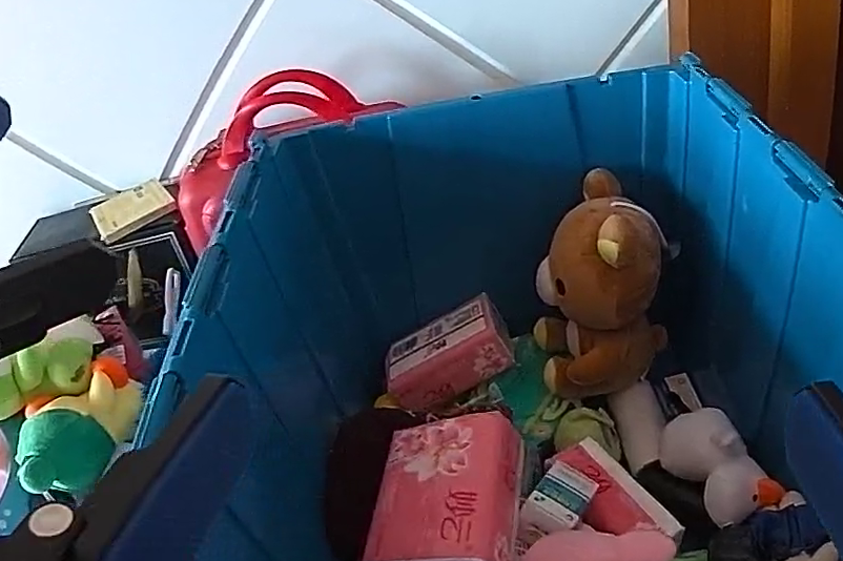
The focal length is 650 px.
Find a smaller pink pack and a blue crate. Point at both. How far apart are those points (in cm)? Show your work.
Smaller pink pack: at (447, 352), depth ≈ 58.2 cm
Blue crate: at (472, 159), depth ≈ 59.2 cm
Gap in the image plane ≈ 17.9 cm
Depth gap = 59.2 - 58.2 = 1.0 cm
Distance = sqrt(gap in the image plane^2 + depth gap^2) = sqrt(17.9^2 + 1.0^2) = 17.9 cm
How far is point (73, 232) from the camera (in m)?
0.689
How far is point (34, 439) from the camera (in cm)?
47.4
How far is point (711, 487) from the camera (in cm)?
42.2
